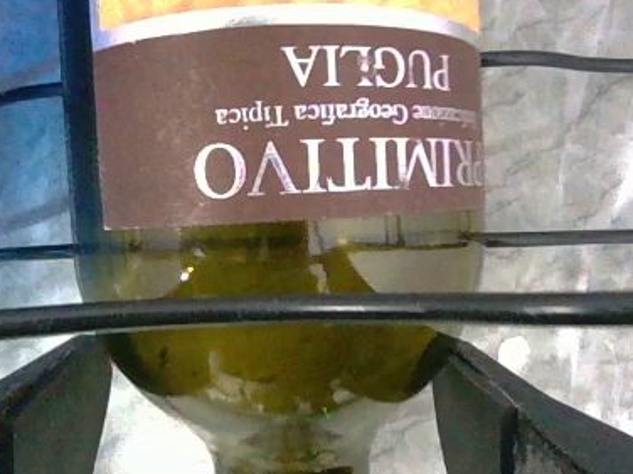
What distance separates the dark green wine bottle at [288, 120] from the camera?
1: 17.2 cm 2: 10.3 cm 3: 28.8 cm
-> 2: 10.3 cm
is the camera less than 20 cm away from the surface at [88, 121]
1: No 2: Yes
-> 2: Yes
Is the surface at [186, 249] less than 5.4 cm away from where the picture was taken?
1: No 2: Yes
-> 1: No
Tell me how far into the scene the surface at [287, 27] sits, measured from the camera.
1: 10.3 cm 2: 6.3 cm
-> 1: 10.3 cm
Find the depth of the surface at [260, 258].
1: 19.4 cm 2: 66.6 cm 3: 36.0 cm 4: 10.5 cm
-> 4: 10.5 cm
